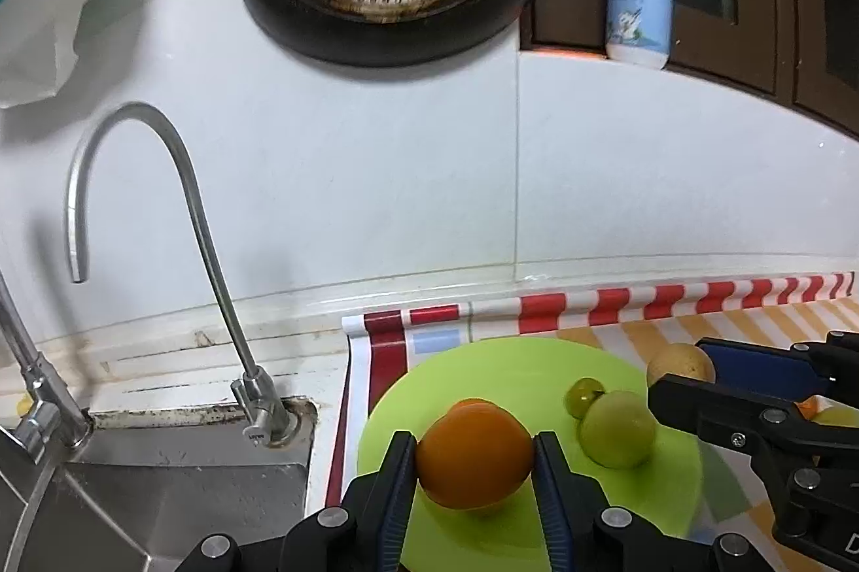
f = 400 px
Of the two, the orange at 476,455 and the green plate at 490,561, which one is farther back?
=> The green plate is farther.
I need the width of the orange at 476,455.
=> I'd estimate 3.4 cm.
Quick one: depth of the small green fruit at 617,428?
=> Somewhere near 22.1 cm.
